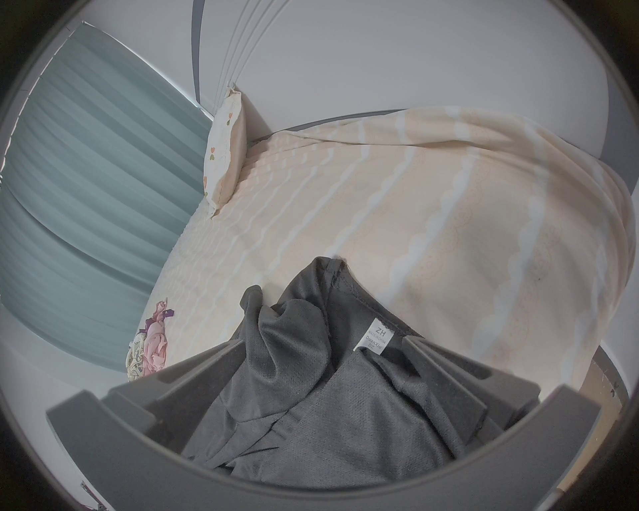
Which is the more faraway one, the spot at (181,268) or the spot at (385,276)?
the spot at (181,268)
What distance is the spot at (363,299) from the camera at? Roughly is fine. Write numbers in words.
fourteen centimetres
What's the distance from my viewpoint to the spot at (318,279)? Roughly is fine. Write numbers in words.
sixteen centimetres
